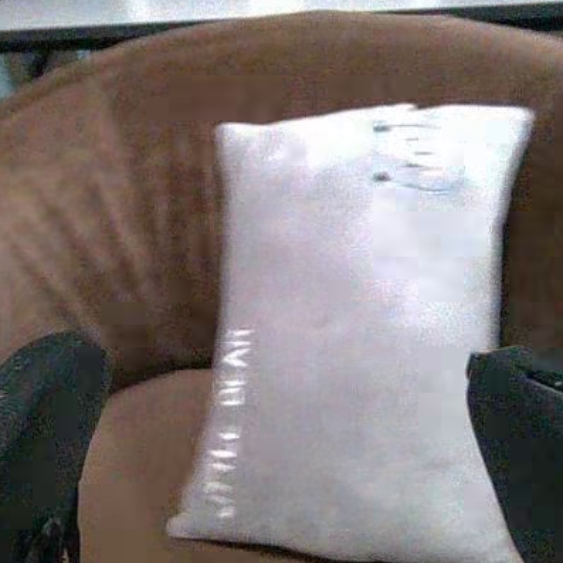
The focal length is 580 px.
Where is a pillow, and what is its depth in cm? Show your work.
Position in the image: (363, 326)
Edge pixels: (343, 561), (403, 107)
Apparent span = sqrt((403 - 343)**2 + (561 - 107)**2) = 458 px
True span ~ 38.0 cm
Depth = focal length * true span / apparent span = 580 * 38.0 / 458 = 48.1 cm
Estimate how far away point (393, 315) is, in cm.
44.3
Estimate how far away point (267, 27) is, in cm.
61.5
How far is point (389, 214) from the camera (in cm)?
46.1
